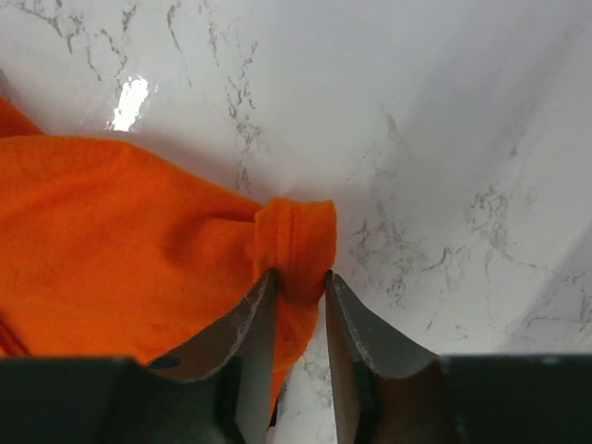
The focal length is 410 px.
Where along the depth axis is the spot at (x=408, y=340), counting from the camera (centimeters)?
8.8 cm, roughly.
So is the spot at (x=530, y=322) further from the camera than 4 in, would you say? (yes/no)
yes
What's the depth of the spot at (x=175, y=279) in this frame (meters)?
That's 0.165 m.
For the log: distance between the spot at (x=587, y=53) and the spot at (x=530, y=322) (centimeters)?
About 11.1 cm apart.
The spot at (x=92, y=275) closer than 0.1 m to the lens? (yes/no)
no
